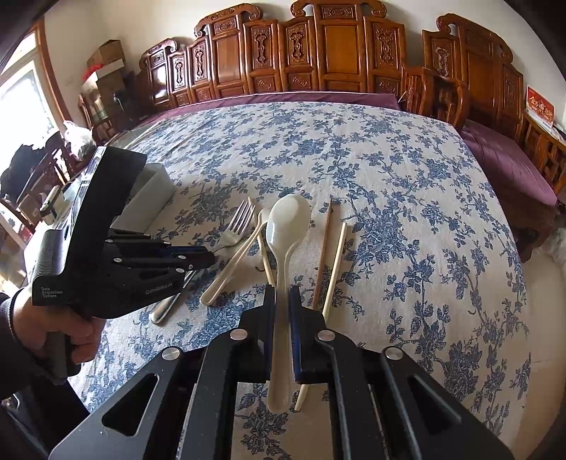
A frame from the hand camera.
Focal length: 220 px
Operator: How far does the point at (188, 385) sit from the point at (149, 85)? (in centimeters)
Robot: 214.4 centimeters
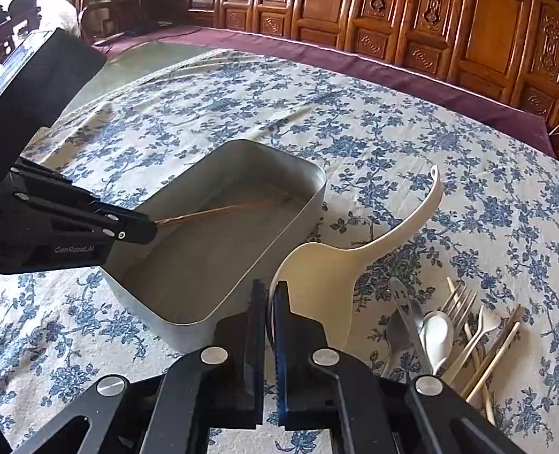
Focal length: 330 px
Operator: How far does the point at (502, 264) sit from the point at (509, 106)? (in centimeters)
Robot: 98.2 centimeters
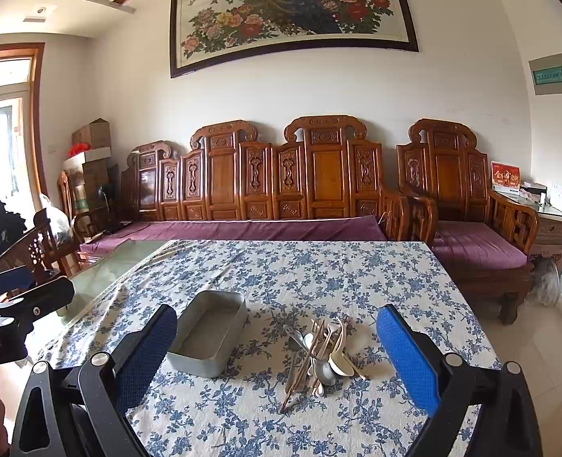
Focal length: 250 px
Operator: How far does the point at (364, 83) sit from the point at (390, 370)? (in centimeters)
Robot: 157.1 centimeters
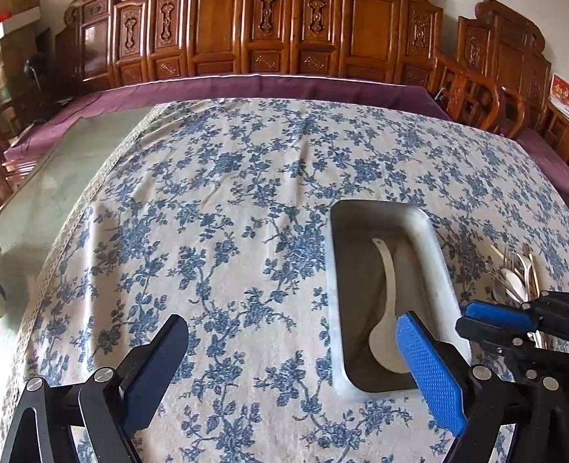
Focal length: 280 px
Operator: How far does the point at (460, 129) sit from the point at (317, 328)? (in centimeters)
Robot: 66.3 centimeters
